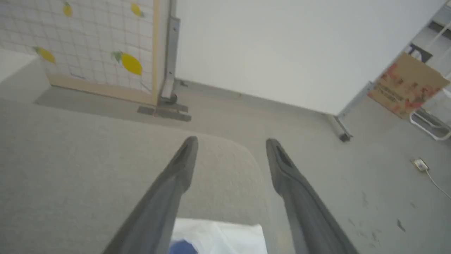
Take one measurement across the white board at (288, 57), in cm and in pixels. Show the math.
Actual span ≈ 115.6 cm
Endpoints: (177, 57), (395, 57)
Span in the image = 395 − 177 = 218 px
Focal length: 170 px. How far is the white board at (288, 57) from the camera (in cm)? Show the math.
Depth = focal length × actual span ÷ span in the image = 170 × 115.6 ÷ 218 = 90.1 cm
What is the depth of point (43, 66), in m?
0.71
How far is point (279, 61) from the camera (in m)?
0.93
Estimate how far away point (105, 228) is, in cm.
20.6
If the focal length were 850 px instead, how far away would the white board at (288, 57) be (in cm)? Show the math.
Depth = focal length × actual span ÷ span in the image = 850 × 115.6 ÷ 218 = 450.7 cm
